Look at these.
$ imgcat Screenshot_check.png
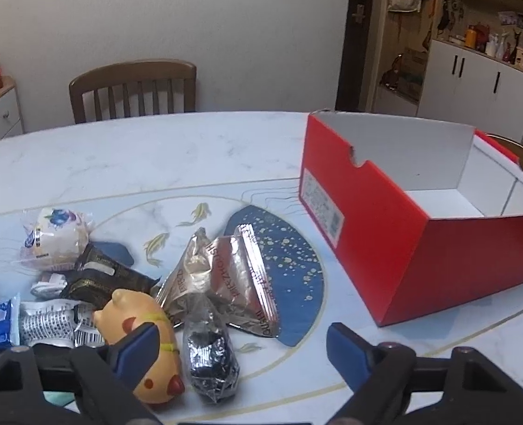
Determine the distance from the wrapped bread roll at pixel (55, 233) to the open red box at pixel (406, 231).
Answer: ~28.4 centimetres
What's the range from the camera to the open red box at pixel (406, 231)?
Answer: That's 22.7 centimetres.
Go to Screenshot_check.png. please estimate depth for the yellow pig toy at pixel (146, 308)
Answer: Around 20.5 centimetres.
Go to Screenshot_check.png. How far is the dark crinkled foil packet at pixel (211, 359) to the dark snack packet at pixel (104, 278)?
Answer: Around 10.4 centimetres.
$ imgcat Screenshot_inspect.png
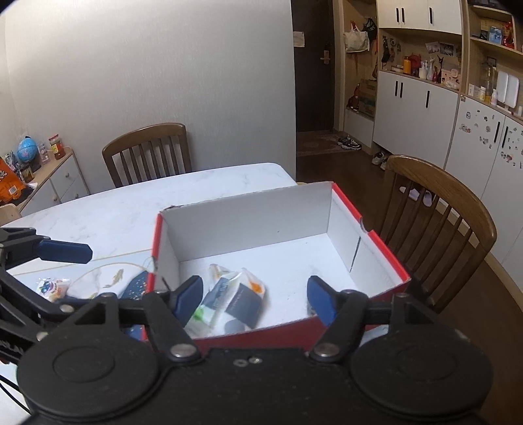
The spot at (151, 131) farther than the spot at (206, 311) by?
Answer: 81.2 centimetres farther.
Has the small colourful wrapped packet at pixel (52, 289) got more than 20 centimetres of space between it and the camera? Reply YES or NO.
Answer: YES
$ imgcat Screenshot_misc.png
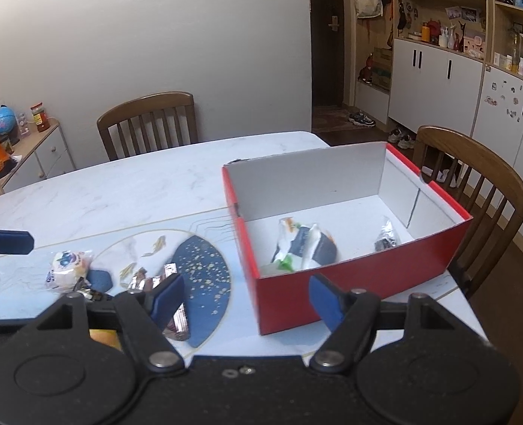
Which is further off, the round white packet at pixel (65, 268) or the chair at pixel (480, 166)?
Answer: That would be the chair.
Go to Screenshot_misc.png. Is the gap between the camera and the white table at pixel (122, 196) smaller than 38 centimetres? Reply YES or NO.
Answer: NO
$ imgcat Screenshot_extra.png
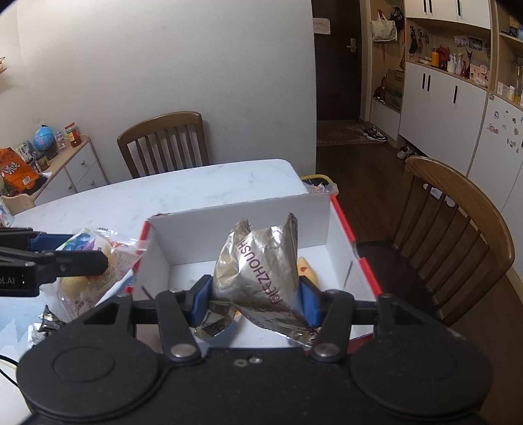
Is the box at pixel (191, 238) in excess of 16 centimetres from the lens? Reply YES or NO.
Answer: YES
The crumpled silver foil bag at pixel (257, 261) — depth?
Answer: It's 12.5 centimetres away.
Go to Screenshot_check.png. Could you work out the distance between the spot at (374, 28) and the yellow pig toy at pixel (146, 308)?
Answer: It's about 331.3 centimetres.
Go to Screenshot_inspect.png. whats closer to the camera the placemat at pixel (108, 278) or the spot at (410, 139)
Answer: Going with the placemat at pixel (108, 278).
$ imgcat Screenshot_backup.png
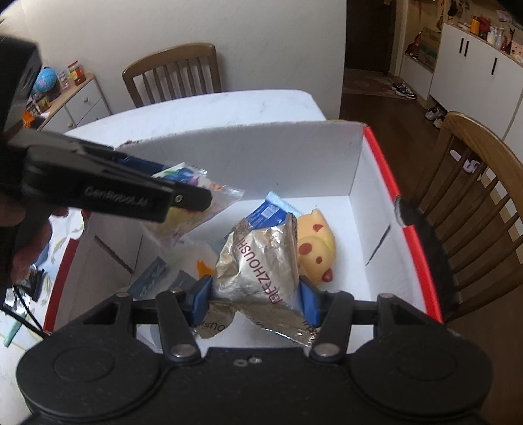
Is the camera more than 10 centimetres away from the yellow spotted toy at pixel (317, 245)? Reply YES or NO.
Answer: YES
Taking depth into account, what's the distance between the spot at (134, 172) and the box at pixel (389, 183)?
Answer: Approximately 18.4 centimetres.
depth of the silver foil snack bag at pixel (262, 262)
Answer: Close to 12.5 centimetres.
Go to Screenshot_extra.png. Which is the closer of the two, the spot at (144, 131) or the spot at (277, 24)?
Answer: The spot at (277, 24) is nearer.
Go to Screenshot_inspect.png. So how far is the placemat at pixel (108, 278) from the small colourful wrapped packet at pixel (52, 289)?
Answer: approx 12.0 centimetres
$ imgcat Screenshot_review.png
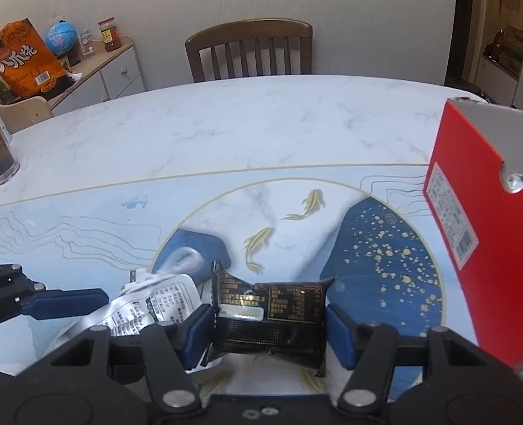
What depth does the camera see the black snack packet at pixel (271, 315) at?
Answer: About 13.3 centimetres from the camera.
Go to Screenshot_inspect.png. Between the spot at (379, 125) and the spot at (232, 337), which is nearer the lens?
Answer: Closer: the spot at (232, 337)
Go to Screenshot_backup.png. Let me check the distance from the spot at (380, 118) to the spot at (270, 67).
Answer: 122.2 centimetres or so.
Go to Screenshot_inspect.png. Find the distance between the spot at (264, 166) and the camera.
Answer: Estimated at 67.2 centimetres.
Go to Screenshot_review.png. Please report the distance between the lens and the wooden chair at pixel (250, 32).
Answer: 97.1 centimetres or so.
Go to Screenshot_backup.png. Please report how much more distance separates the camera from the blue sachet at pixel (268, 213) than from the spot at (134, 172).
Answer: About 14.9 centimetres.
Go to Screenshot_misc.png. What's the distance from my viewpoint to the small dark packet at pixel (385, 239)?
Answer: Roughly 35.8 centimetres from the viewpoint.
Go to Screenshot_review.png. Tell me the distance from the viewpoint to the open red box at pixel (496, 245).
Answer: Close to 16.5 centimetres.
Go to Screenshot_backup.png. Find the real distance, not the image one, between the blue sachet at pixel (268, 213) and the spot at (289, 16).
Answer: Looks like 103.4 centimetres.
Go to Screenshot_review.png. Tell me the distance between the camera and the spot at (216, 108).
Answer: Roughly 47.4 centimetres from the viewpoint.
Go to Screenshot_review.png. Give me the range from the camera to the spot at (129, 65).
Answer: Depth: 102.4 centimetres.
